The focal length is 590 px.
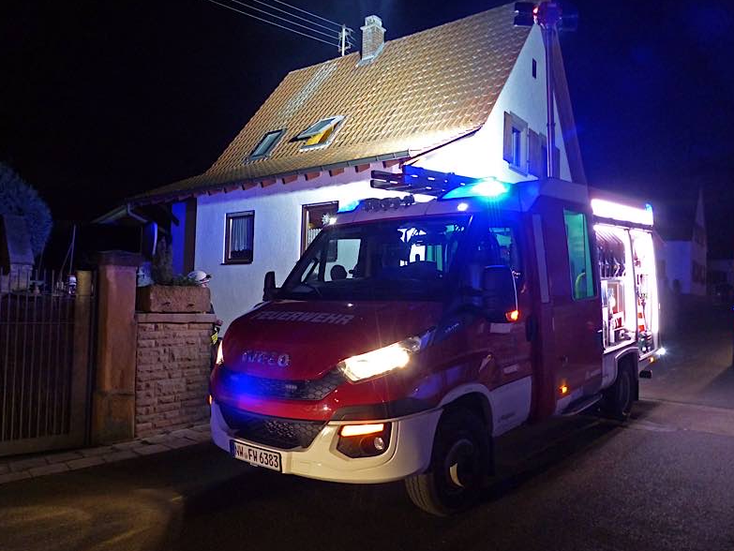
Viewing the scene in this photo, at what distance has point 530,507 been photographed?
4.55 meters

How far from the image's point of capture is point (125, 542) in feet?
13.1

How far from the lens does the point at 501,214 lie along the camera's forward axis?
5035 mm

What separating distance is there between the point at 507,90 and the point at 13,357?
1093cm

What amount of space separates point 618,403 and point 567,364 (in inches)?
84.5

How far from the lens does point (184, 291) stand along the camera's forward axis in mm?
7021

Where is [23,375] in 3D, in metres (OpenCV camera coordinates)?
(-3.43, 1.00, 5.85)

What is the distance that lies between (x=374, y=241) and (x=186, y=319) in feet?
9.57

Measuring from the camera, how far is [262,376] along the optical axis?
407cm

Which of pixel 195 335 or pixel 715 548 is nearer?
pixel 715 548

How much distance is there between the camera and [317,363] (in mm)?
3869

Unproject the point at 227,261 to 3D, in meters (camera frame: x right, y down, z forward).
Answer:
(-3.47, -0.34, 14.56)

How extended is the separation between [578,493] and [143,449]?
4.33m

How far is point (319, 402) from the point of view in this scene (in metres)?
3.82

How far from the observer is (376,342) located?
12.7 ft

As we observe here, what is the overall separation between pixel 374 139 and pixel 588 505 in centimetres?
967

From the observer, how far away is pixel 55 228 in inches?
1169

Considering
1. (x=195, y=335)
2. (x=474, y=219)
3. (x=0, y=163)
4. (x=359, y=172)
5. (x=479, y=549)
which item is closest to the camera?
(x=479, y=549)

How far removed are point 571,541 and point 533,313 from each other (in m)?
1.89

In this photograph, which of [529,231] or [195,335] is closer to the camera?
[529,231]

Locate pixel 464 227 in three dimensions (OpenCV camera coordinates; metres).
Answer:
(0.80, -0.40, 4.79)

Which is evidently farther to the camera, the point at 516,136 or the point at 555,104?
the point at 555,104

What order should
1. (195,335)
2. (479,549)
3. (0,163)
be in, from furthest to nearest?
(0,163) > (195,335) > (479,549)
